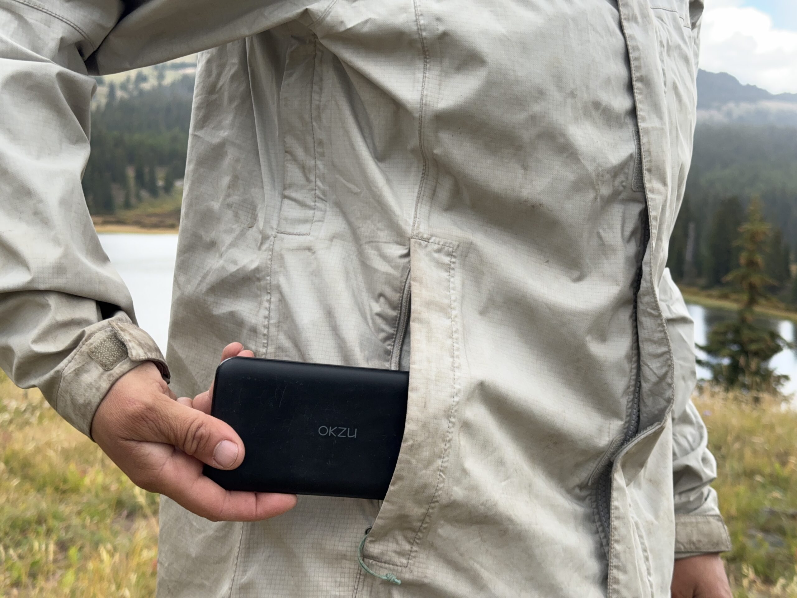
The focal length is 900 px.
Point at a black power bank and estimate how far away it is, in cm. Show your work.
Pixel: (311, 426)
Endpoints: (210, 413), (402, 435)
Apparent span = √((402 − 210)² + (435 − 413)²) = 193 px
True span ≈ 11.3 cm
Depth = focal length × true span / apparent span = 900 × 11.3 / 193 = 52.7 cm
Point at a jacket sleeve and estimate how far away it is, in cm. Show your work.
Pixel: (690, 441)
Endpoints: (669, 271), (702, 551)
Apparent span = √((702 − 669)² + (551 − 271)²) = 282 px
True span ≈ 23.4 cm
Depth = focal length × true span / apparent span = 900 × 23.4 / 282 = 74.7 cm
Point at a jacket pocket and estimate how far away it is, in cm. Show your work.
Pixel: (423, 407)
Endpoints: (402, 565), (445, 242)
Apparent span = √((445 − 402)² + (565 − 242)²) = 326 px
True span ≈ 18.5 cm
Depth = focal length × true span / apparent span = 900 × 18.5 / 326 = 51.1 cm
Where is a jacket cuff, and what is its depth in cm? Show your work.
Pixel: (103, 370)
Endpoints: (58, 412), (143, 330)
Apparent span = √((143 − 58)² + (412 − 330)²) = 118 px
True span ≈ 6.5 cm
Depth = focal length × true span / apparent span = 900 × 6.5 / 118 = 49.6 cm
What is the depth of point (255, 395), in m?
0.523
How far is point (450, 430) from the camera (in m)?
0.501
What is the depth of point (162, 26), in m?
0.554
